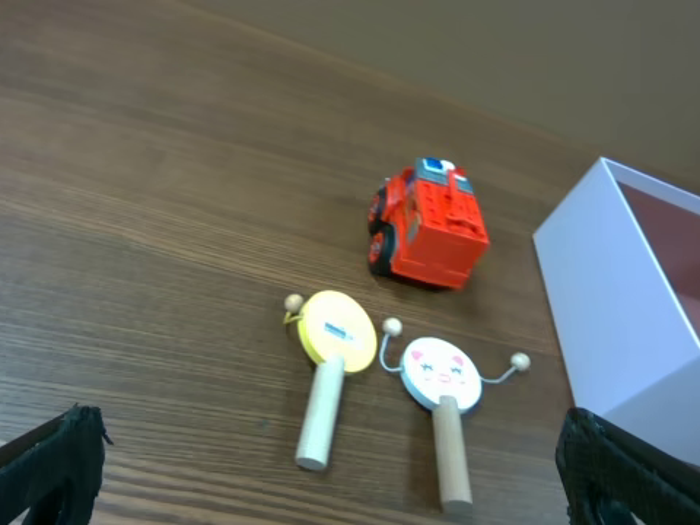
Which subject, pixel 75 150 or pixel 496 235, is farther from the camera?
pixel 496 235

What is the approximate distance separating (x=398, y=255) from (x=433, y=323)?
5.6 centimetres

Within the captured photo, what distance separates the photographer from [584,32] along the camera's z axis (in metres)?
0.556

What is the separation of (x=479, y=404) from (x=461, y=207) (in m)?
0.122

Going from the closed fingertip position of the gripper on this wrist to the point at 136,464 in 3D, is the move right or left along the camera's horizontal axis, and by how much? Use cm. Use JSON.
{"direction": "left", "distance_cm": 8.9}

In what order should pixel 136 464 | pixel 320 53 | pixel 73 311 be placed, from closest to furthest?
pixel 136 464 → pixel 73 311 → pixel 320 53

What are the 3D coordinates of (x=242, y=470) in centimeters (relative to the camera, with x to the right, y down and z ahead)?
(-5.0, 9.7, 21.7)

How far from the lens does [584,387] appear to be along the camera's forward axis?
12.38 inches

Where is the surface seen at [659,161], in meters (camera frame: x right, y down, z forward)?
(0.435, -0.142, 0.675)

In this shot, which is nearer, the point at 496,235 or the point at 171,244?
the point at 171,244

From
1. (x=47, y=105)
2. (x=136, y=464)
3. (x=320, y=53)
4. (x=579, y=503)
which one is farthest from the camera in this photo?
(x=320, y=53)

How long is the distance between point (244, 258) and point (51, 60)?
24.9 cm

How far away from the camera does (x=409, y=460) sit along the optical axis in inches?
9.84

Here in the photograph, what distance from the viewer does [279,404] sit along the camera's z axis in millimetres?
245

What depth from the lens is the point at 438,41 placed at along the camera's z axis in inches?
22.26

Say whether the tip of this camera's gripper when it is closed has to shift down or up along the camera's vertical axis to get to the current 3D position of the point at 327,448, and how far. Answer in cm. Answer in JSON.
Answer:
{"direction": "down", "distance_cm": 5.5}

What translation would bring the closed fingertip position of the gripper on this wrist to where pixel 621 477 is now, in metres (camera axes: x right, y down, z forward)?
(0.048, 0.000, -0.019)

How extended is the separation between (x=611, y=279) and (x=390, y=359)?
163 millimetres

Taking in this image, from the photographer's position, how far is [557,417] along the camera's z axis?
30.6cm

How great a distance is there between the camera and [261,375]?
253 mm

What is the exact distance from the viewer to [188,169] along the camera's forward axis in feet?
1.126

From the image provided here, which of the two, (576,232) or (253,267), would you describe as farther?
(576,232)

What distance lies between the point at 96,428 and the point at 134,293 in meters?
0.182

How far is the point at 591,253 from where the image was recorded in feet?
1.163

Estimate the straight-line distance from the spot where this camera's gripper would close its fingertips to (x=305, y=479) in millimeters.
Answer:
148

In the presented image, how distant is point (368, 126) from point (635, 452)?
0.438 metres

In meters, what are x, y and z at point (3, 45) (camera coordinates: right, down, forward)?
(-0.278, -0.174, 0.367)
